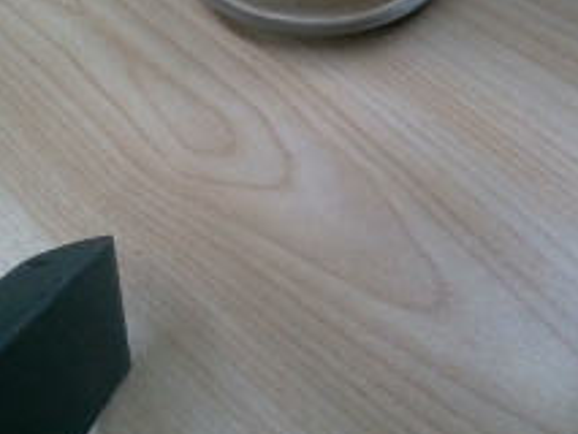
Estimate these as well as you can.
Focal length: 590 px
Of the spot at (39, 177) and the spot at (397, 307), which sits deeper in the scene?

spot at (39, 177)

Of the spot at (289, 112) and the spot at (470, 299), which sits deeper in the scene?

spot at (289, 112)

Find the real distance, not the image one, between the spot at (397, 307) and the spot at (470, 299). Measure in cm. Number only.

1.7

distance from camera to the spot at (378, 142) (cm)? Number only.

15.3

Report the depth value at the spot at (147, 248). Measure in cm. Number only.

14.5

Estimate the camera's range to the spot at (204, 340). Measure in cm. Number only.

13.3

